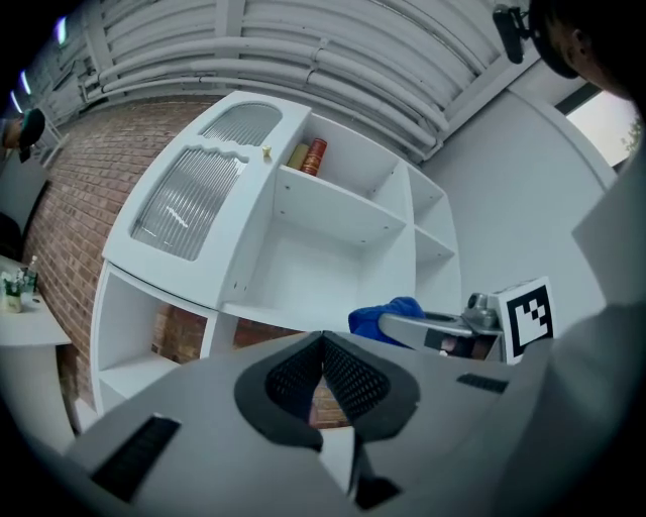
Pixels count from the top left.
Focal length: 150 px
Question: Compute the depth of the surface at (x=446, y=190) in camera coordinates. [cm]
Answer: 92.5 cm.

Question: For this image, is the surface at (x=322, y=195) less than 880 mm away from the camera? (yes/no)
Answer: Yes.

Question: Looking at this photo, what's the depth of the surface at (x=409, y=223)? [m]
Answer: 0.417 m.

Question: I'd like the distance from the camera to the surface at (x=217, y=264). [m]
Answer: 0.218 m.

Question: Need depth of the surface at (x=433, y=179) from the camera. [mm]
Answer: 1058 mm.

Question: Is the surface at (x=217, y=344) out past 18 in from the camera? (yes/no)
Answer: No.

